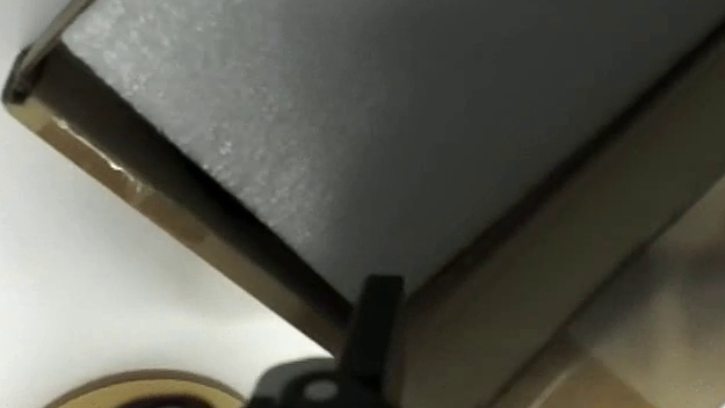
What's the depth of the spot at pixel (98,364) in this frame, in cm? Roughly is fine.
29 cm

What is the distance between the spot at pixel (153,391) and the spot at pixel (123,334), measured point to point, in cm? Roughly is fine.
2 cm

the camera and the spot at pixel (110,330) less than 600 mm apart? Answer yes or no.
yes

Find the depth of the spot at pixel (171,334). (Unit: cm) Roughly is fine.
30 cm

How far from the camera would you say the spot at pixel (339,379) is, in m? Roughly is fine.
0.12 m

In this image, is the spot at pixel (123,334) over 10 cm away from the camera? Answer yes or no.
yes

